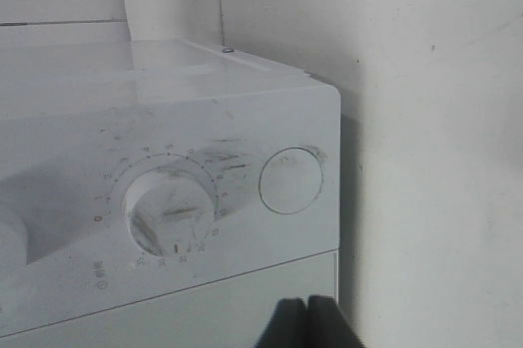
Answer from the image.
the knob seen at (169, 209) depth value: 21.3 cm
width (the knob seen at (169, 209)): 3.6 cm
